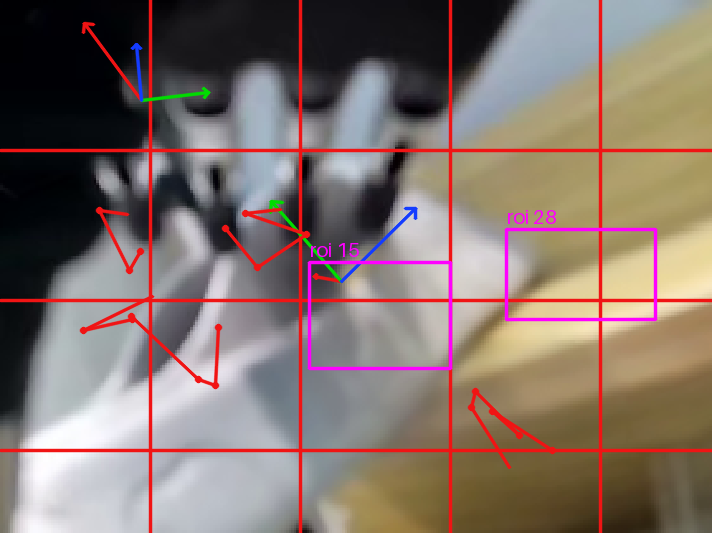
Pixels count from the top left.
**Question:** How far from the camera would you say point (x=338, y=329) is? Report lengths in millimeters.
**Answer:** 172 mm

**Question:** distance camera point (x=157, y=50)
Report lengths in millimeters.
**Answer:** 71 mm

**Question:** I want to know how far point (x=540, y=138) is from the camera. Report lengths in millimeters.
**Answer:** 359 mm

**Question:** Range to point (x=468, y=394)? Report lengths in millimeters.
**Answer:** 173 mm

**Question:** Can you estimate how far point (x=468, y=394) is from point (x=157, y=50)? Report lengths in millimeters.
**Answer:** 137 mm

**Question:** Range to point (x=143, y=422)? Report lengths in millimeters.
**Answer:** 160 mm

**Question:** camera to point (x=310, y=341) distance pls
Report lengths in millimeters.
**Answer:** 170 mm

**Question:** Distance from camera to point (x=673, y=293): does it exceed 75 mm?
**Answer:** Yes

